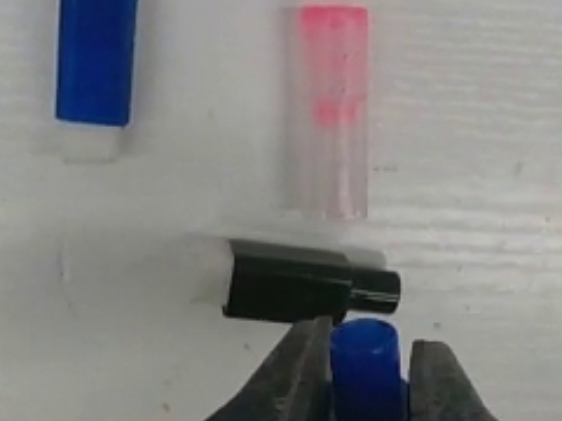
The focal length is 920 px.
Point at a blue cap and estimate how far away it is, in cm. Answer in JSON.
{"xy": [94, 38], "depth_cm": 14.7}
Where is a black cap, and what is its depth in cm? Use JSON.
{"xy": [282, 284], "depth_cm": 17.0}
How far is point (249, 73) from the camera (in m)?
0.167
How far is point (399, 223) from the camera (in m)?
0.183
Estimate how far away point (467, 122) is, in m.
0.180
